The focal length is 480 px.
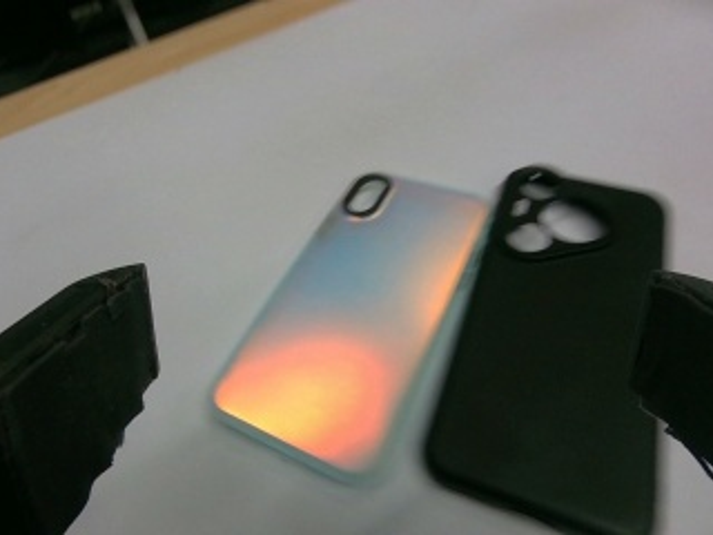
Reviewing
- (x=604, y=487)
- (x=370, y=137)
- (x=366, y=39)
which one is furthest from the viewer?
(x=366, y=39)

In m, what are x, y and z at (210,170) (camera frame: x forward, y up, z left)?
(0.277, 0.056, 0.084)

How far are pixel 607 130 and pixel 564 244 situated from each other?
104 millimetres

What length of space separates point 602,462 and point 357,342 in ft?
0.321

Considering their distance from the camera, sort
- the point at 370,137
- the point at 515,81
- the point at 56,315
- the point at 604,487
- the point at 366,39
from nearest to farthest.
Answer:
the point at 56,315
the point at 604,487
the point at 370,137
the point at 515,81
the point at 366,39

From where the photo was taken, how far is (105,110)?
0.321 m

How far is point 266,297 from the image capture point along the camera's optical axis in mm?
221

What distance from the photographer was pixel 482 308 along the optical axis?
0.199 meters

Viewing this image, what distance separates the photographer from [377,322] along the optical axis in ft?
0.688

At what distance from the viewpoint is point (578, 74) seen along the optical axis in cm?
31.2

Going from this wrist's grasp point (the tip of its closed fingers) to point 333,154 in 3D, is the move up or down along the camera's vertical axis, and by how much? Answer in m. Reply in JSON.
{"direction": "up", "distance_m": 0.072}

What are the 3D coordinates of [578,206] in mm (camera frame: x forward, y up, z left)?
(234, 30, -107)

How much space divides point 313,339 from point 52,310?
0.141m

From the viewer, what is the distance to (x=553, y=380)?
0.587ft

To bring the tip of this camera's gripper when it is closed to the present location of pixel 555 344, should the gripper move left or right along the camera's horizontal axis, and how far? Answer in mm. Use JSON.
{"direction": "right", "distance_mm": 69}

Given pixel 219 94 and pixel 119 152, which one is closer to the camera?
pixel 119 152

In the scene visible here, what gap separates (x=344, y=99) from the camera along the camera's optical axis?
0.311m

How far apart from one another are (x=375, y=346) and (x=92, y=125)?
24.6 cm

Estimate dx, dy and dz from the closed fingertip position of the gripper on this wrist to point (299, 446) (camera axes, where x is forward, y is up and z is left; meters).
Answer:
(0.066, -0.060, 0.029)

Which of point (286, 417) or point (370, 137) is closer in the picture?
point (286, 417)

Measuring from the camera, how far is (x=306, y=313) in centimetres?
21.4

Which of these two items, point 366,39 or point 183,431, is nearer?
point 183,431

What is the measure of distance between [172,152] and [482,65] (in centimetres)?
21.0

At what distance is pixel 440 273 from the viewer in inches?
8.81

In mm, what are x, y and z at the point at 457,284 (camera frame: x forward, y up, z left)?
(220, -8, -46)

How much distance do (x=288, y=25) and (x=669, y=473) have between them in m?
0.372

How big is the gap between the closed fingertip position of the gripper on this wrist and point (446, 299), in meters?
0.107
